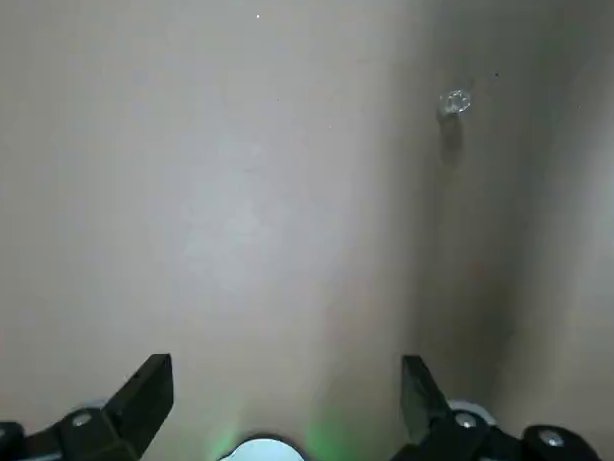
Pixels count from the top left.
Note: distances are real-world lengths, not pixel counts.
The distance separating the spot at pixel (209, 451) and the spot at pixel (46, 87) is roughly 67 cm.
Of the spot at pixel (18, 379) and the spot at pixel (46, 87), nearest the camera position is the spot at pixel (46, 87).
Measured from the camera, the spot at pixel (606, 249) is 57 cm away.
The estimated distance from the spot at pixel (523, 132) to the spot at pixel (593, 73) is 11 cm.
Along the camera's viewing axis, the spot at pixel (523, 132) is 54 cm out.
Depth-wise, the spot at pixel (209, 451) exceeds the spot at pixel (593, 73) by 20 cm.
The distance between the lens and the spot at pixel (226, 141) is 56 cm.
